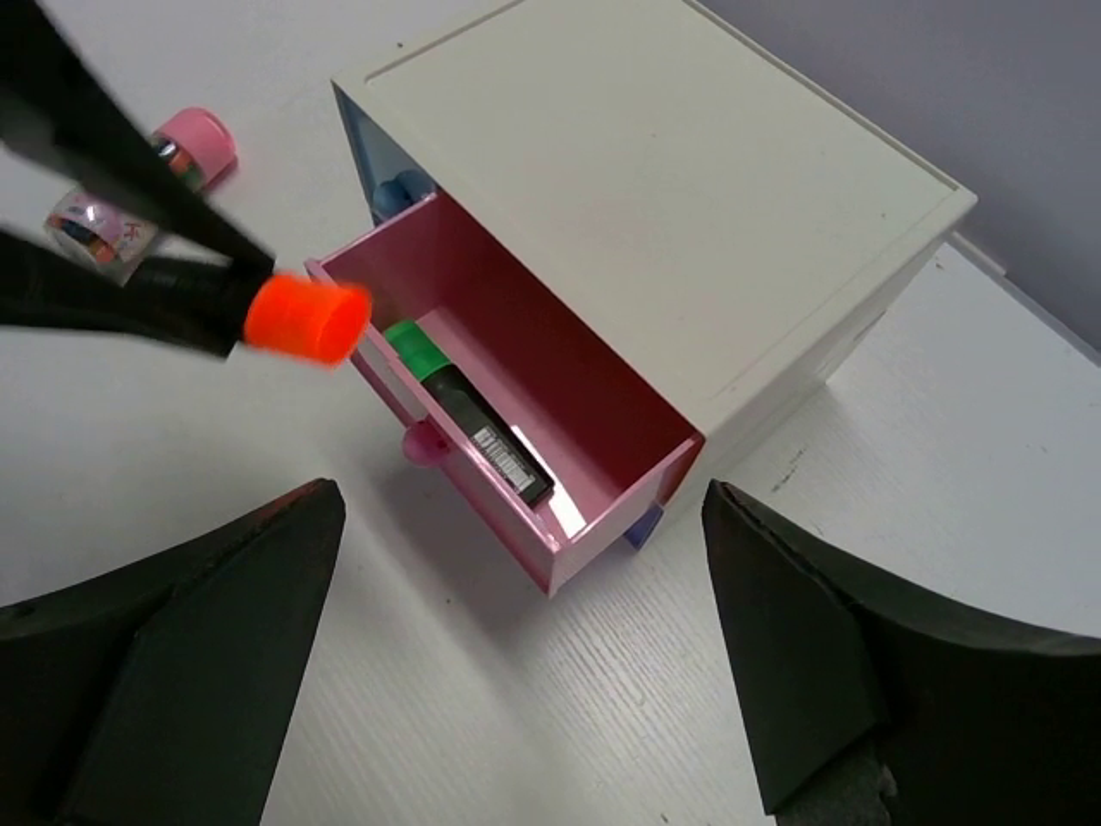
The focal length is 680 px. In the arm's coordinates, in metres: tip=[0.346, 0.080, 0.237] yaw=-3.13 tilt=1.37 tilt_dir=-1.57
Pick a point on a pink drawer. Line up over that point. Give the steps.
Pink drawer: pixel (616, 448)
Going straight down, the gripper lands at: (517, 654)
Gap right in the image ≈ 0.041 m
Gap up in the image ≈ 0.075 m
Image right, in the arm's axes = (cos(yaw), sin(yaw)) = (cos(-3.13), sin(-3.13)) = (-1.000, -0.012)
Image up, in the arm's axes = (-sin(yaw), cos(yaw)) = (0.012, -1.000)
Move = gap right · image right + gap up · image up = 0.041 · (-1.000, -0.012) + 0.075 · (0.012, -1.000) = (-0.040, -0.075) m
Goal = tip + move = (0.346, 0.080) + (-0.040, -0.075) = (0.306, 0.005) m
Length of the move = √((-0.040)² + (-0.075)²) = 0.085 m
Lined up before the move (within 0.02 m)? 0.085 ≥ 0.02, so no
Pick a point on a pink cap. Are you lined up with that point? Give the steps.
Pink cap: pixel (193, 128)
Going straight down, the gripper lands at: (517, 654)
Gap right in the image ≈ -0.227 m
Gap up in the image ≈ 0.326 m
Image right, in the arm's axes = (cos(yaw), sin(yaw)) = (cos(-3.13), sin(-3.13)) = (-1.000, -0.012)
Image up, in the arm's axes = (-sin(yaw), cos(yaw)) = (0.012, -1.000)
Move = gap right · image right + gap up · image up = -0.227 · (-1.000, -0.012) + 0.326 · (0.012, -1.000) = (0.231, -0.323) m
Goal = tip + move = (0.346, 0.080) + (0.231, -0.323) = (0.577, -0.243) m
Length of the move = √(0.231² + (-0.323)²) = 0.397 m
Lined up (within 0.02 m)? 0.397 ≥ 0.02, so no
